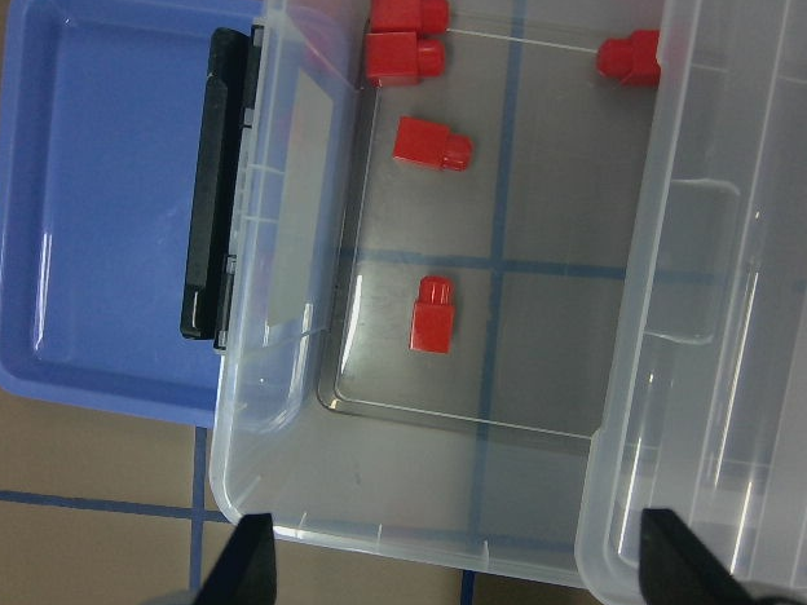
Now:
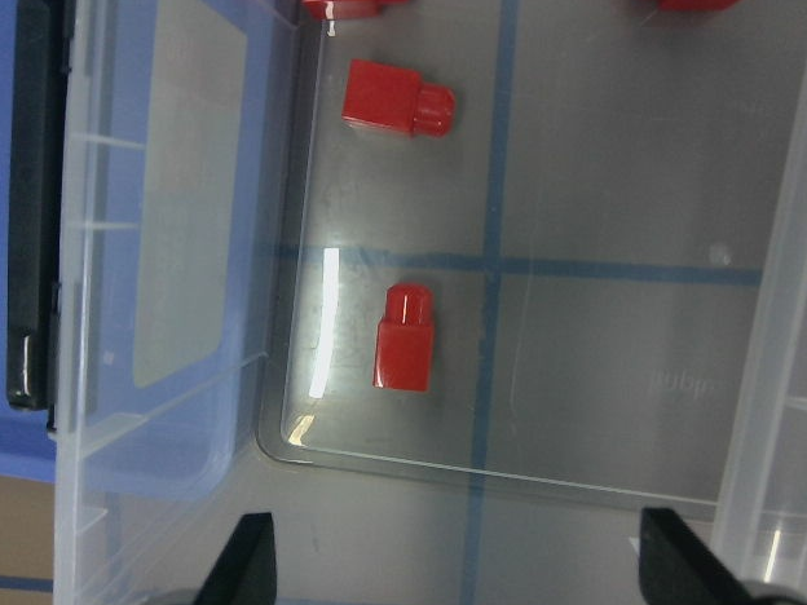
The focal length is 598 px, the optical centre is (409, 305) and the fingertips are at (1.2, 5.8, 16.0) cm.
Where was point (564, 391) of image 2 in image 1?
[549, 360]
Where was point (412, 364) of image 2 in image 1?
[438, 334]
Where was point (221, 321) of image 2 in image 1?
[306, 295]
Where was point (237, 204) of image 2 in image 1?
[319, 215]
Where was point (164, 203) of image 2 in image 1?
[288, 209]
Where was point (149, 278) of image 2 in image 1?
[275, 257]
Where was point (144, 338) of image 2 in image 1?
[270, 295]
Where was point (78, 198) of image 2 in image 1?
[248, 202]
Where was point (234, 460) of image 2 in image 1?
[301, 407]
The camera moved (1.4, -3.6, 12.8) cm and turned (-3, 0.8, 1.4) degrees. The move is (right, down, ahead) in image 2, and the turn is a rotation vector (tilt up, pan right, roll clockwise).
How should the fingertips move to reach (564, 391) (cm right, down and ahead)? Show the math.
Same point in image 1: (549, 360)
Lens distortion: small
Without the rotation = (549, 360) rotated by (3, -0.8, -1.4) degrees = (541, 325)
Disparity in y = 325 - 391 = -66 px
Pixels from centre = 325 - 305 = 20 px
Depth = (focal length * move down - pixels from centre * move ahead) / disparity = (598 * (-3.6) - 20 * 12.8) / (-66) = (-2152.8 - 256) / (-66) = -2408.8 / (-66) = 36.5 cm
Right of the camera = (x - centre x) * depth / focal length = (564 - 409) * 36.5 / 598 = 9.5 cm
Down from the camera = (y - centre y) * depth / focal length = (391 - 305) * 36.5 / 598 = 5.2 cm
From the fingertips = (right, down, depth) - fingertips = (9.5, 5.2, 36.5) - (1.2, 5.8, 16.0) = (8.3, -0.6, 20.5) cm
Between the fingers? no
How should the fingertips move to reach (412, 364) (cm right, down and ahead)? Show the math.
Same point in image 1: (438, 334)
Lens distortion: small
Without the rotation = (438, 334) rotated by (3, -0.8, -1.4) degrees = (430, 302)
Disparity in y = 302 - 364 = -62 px
Pixels from centre = 302 - 305 = -3 px
Depth = (focal length * move down - pixels from centre * move ahead) / disparity = (598 * (-3.6) - (-3) * 12.8) / (-62) = (-2152.8 - (-38.4)) / (-62) = -2114.4 / (-62) = 34.1 cm
Right of the camera = (x - centre x) * depth / focal length = (412 - 409) * 34.1 / 598 = 0.2 cm
Down from the camera = (y - centre y) * depth / focal length = (364 - 305) * 34.1 / 598 = 3.4 cm
From the fingertips = (right, down, depth) - fingertips = (0.2, 3.4, 34.1) - (1.2, 5.8, 16.0) = (-1.0, -2.4, 18.1) cm
Between the fingers? no
